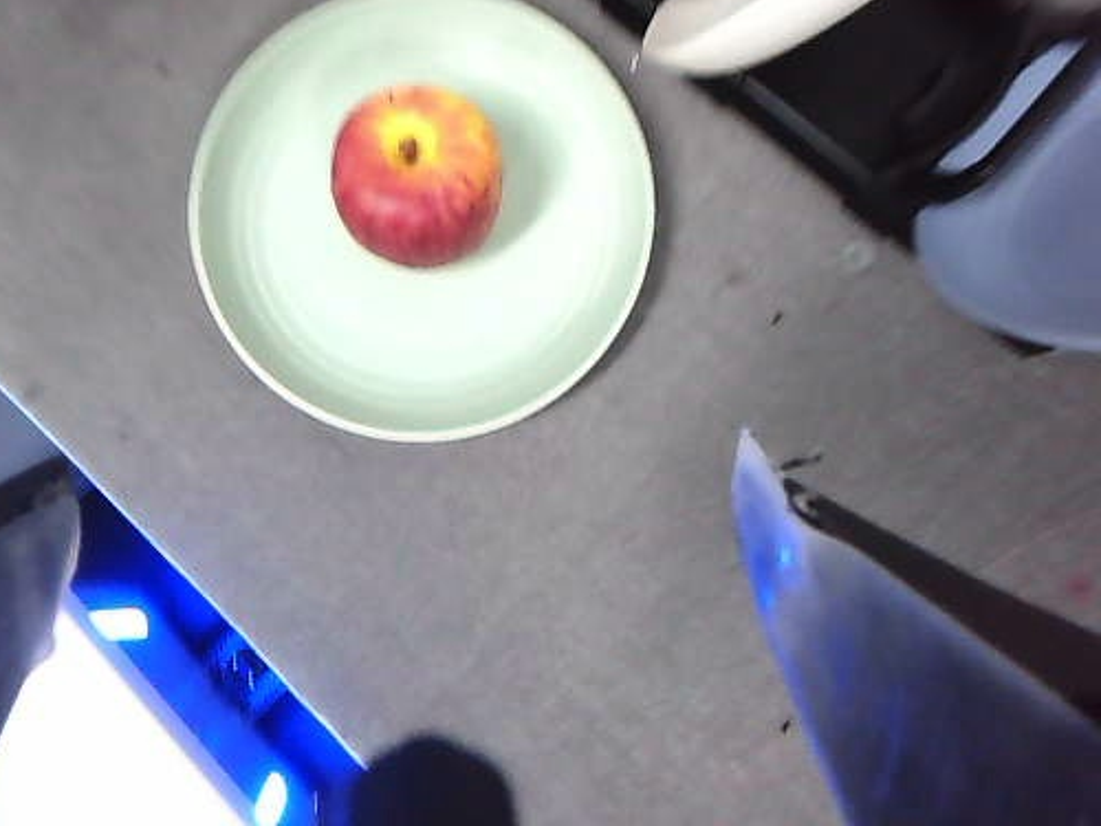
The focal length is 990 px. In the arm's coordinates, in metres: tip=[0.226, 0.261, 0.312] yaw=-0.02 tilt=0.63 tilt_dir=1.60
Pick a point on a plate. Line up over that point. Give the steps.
Plate: pixel (551, 300)
Spot straight below the gripper: (431, 533)
Error right in the image ≈ 0.051 m
Error up in the image ≈ 0.099 m
Image right, in the arm's axes = (cos(yaw), sin(yaw)) = (cos(-0.02), sin(-0.02)) = (1.000, -0.020)
Image up, in the arm's axes = (-sin(yaw), cos(yaw)) = (0.020, 1.000)
Move = error right × image right + error up × image up = 0.051 × (1.000, -0.020) + 0.099 × (0.020, 1.000) = (0.053, 0.098) m
New position = tip + move = (0.226, 0.261) + (0.053, 0.098) = (0.279, 0.359) m
Length of the move = √(0.053² + 0.098²) = 0.111 m
Lined up already (within 0.02 m)? 0.111 ≥ 0.02, so no
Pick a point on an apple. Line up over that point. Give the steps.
Apple: pixel (417, 170)
Spot straight below the gripper: (431, 533)
Error right in the image ≈ -0.007 m
Error up in the image ≈ 0.134 m
Image right, in the arm's axes = (cos(yaw), sin(yaw)) = (cos(-0.02), sin(-0.02)) = (1.000, -0.020)
Image up, in the arm's axes = (-sin(yaw), cos(yaw)) = (0.020, 1.000)
Move = error right × image right + error up × image up = -0.007 × (1.000, -0.020) + 0.134 × (0.020, 1.000) = (-0.004, 0.134) m
New position = tip + move = (0.226, 0.261) + (-0.004, 0.134) = (0.222, 0.395) m
Length of the move = √((-0.004)² + 0.134²) = 0.134 m
Lined up already (within 0.02 m)? 0.134 ≥ 0.02, so no
